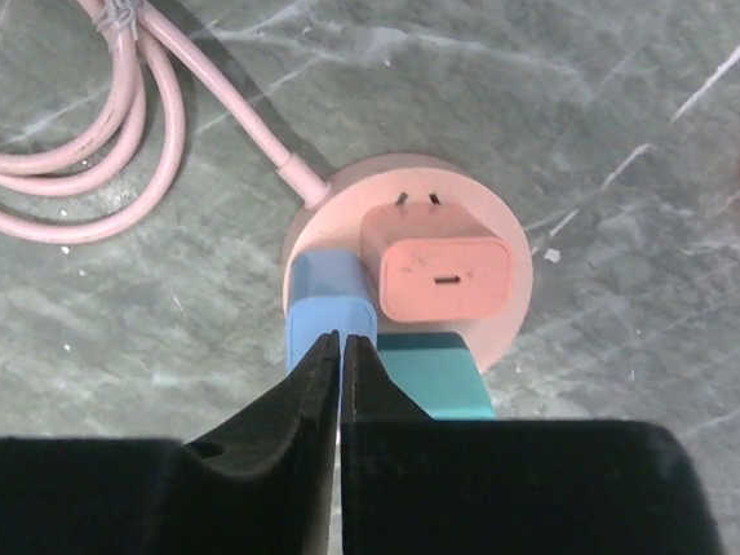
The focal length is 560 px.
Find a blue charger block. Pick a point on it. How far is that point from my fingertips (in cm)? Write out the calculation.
Where the fingertips would meet: pixel (344, 345), depth ~ 14.9 cm
Blue charger block: pixel (331, 306), depth ~ 17.4 cm
Ahead = object depth - fingertip depth = 17.4 - 14.9 = 2.5 cm
Right of the fingertips ~ -0.5 cm
Down from the fingertips ~ -0.9 cm
Distance = sqrt(ahead**2 + right**2 + down**2) = sqrt(2.5**2 + (-0.5)**2 + (-0.9)**2) = 2.7 cm
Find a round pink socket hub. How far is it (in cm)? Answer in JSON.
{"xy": [385, 177], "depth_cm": 20.4}
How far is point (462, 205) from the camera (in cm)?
21.0
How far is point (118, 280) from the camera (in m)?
0.23
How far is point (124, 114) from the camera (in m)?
0.20
